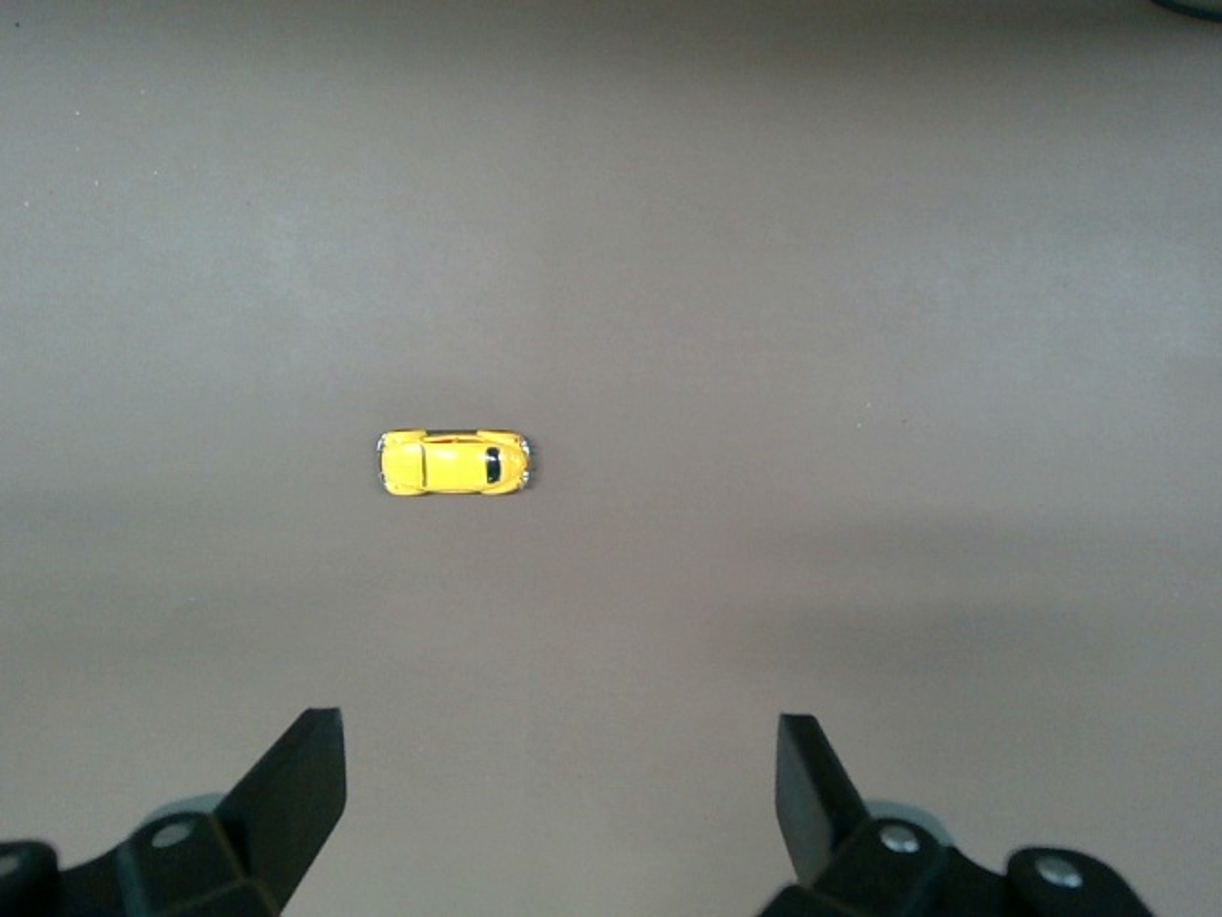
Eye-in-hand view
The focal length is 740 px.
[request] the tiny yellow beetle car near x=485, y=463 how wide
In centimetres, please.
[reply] 4.5 centimetres
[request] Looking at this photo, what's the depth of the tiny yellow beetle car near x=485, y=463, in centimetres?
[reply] 52.1 centimetres
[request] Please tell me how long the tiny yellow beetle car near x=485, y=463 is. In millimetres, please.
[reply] 109 millimetres
